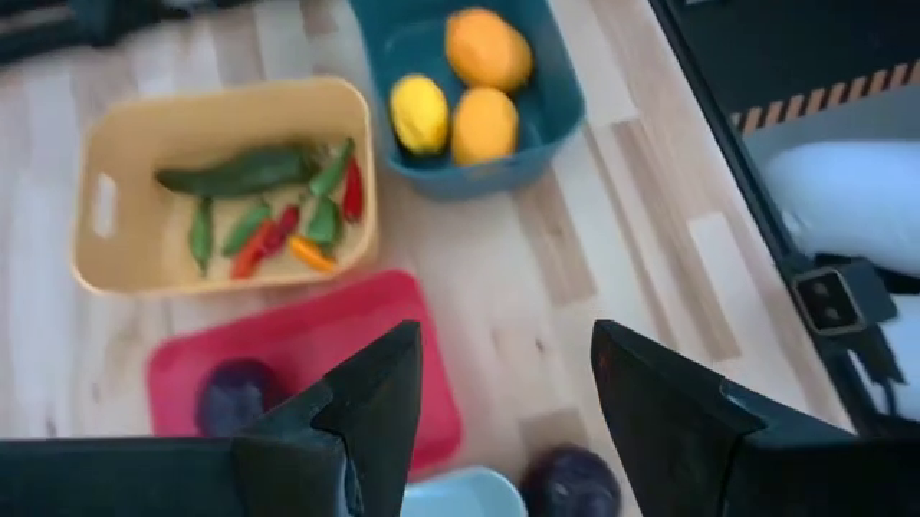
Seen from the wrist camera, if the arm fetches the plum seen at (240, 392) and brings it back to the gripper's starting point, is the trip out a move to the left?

yes

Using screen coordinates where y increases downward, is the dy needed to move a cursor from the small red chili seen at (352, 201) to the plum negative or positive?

positive

